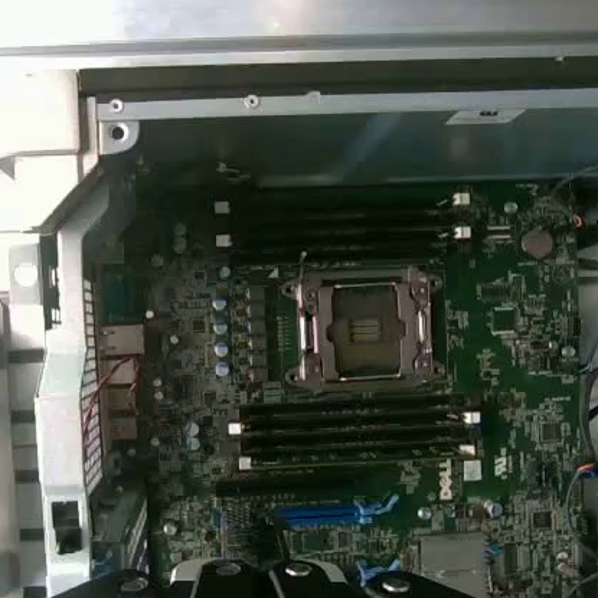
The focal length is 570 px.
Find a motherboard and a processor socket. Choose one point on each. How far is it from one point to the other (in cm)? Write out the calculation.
Motherboard: pixel (347, 388), depth ≈ 35.9 cm
Processor socket: pixel (363, 320), depth ≈ 36.0 cm
Offset across the image ≈ 4.4 cm
Depth offset = 36.0 − 35.9 = 0.1 cm
Straight-line distance = √(offset across the image² + depth offset²) = √(4.4² + 0.1²) = 4.4 cm
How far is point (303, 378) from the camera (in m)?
0.358
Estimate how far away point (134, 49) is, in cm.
37.1
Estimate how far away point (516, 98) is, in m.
0.211
